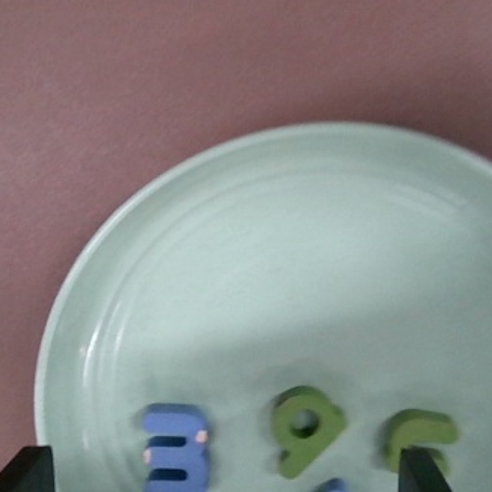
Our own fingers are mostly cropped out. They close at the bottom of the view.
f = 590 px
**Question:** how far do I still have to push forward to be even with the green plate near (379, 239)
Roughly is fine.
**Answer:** 5 cm

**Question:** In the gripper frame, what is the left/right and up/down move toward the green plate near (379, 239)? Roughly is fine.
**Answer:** right 5 cm and up 7 cm

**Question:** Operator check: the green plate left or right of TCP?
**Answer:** right

